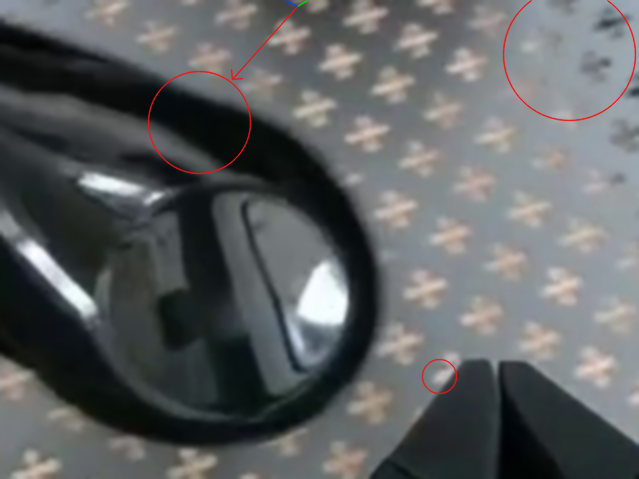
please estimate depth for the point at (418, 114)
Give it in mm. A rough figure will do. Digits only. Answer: 149
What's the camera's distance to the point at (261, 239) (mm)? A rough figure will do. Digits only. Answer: 138
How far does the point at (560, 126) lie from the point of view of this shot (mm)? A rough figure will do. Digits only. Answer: 146
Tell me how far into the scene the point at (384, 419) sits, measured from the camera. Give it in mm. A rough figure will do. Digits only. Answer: 133
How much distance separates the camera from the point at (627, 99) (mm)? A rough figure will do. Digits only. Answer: 148
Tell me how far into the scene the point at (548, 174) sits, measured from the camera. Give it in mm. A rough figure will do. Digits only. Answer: 144
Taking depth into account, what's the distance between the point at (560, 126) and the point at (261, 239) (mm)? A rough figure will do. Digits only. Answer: 61
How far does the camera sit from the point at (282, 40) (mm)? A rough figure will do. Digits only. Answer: 155
